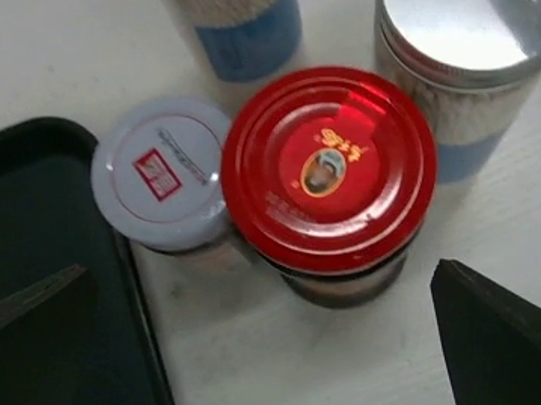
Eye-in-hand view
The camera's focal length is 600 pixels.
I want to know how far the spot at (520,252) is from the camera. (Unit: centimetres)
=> Roughly 29.3 cm.
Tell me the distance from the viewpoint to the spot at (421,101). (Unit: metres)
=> Roughly 0.192 m.
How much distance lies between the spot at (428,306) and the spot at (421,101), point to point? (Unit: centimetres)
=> Roughly 13.5 cm.
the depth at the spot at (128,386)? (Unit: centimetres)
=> Roughly 30.2 cm.
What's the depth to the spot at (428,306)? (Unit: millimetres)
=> Roughly 293 mm.
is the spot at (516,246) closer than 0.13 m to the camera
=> No.
